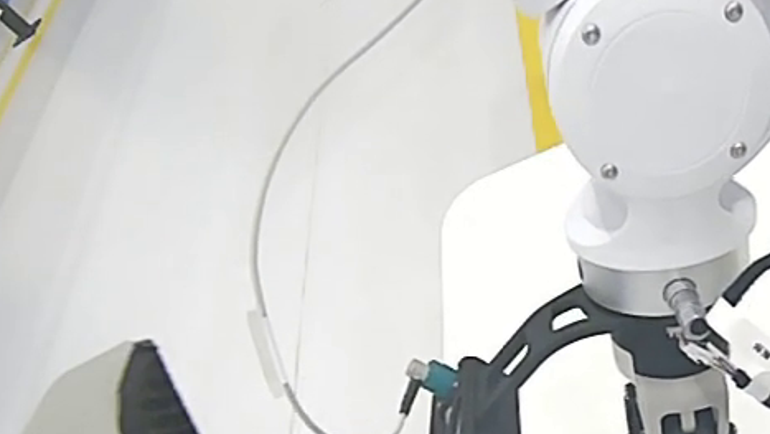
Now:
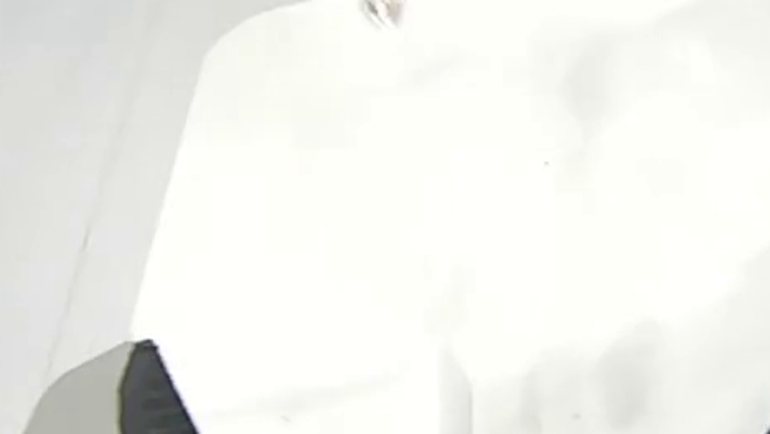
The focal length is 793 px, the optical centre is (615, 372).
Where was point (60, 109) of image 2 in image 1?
[252, 246]
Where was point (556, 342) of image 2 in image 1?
out of view
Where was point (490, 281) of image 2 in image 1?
hidden
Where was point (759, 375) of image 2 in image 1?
out of view
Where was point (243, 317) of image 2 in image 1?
out of view
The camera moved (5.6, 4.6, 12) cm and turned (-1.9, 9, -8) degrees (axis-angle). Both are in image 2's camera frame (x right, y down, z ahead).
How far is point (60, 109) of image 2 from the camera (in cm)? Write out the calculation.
In image 1: (252, 246)
Lens distortion: too large to triangulate
Depth by eye: about 162.6 cm
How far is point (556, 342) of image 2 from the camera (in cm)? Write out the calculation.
In image 1: out of view, so can't triangulate
Depth by eye: about 41.0 cm
